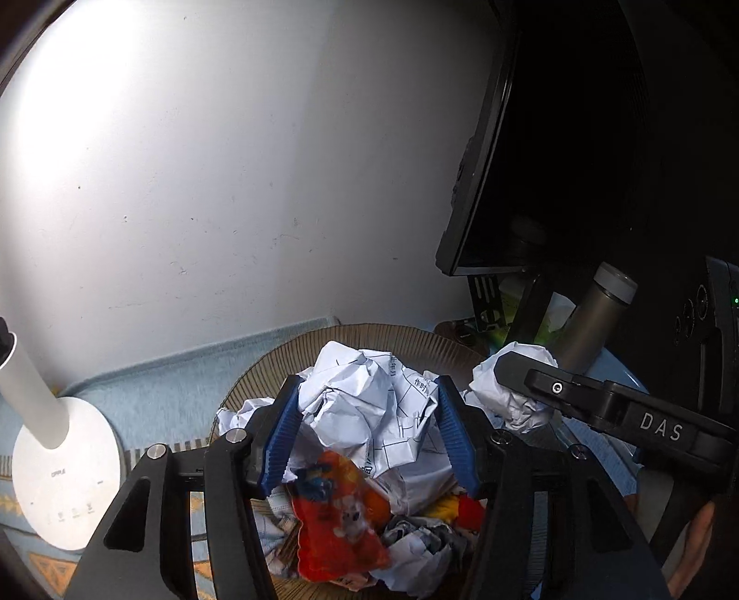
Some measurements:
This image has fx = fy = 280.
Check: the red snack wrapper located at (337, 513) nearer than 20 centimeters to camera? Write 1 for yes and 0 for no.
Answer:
1
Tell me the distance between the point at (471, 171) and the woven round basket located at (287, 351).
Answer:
That's roughly 19.5 centimeters.
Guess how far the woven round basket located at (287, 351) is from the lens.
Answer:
22.4 centimeters or so.
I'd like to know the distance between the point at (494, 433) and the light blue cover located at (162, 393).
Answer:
Roughly 28.5 centimeters in a straight line.
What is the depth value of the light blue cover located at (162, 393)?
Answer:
22.0 centimeters from the camera.
